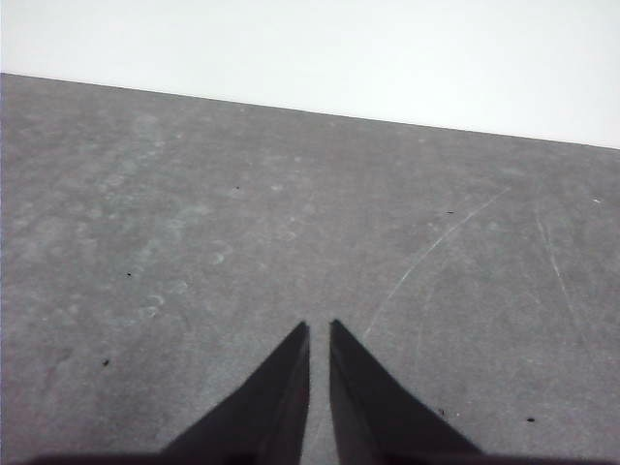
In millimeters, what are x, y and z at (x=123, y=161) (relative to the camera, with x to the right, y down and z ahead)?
(-209, -75, 472)

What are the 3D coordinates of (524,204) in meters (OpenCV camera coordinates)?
(0.235, -0.030, 0.499)

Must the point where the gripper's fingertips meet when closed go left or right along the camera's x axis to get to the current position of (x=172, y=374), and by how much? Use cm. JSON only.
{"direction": "left", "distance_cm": 8.5}

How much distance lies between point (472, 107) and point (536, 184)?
0.587 ft

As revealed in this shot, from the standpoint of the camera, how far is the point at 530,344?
0.309 m

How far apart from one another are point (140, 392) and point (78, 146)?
0.353m

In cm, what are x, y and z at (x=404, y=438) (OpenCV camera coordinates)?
(1.4, 3.3, 6.9)

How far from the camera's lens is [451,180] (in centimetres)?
53.1

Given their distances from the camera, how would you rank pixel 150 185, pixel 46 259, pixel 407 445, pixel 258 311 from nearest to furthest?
1. pixel 407 445
2. pixel 258 311
3. pixel 46 259
4. pixel 150 185

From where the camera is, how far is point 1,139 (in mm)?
482

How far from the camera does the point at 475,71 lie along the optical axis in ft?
2.100

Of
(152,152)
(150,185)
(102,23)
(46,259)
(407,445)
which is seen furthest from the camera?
(102,23)

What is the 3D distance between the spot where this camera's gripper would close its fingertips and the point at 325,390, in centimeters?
14.7

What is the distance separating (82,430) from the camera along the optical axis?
21.9 cm

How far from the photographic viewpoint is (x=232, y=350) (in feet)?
0.895

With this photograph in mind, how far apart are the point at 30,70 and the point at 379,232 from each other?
617 mm

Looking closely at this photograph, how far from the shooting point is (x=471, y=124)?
683 millimetres

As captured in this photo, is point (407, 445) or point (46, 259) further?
point (46, 259)

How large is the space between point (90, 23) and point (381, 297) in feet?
1.957

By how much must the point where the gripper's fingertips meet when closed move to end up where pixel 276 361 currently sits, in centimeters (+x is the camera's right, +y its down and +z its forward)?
(-1.0, -0.1, -2.6)

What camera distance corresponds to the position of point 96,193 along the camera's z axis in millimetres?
411

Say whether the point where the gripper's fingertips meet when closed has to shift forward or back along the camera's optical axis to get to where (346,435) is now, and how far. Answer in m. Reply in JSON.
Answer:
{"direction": "back", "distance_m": 0.028}

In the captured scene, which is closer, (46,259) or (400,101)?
(46,259)

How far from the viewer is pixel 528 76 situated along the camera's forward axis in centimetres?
64.0

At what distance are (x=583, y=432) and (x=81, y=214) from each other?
15.75 inches

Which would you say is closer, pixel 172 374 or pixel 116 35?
pixel 172 374

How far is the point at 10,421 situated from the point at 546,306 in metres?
0.360
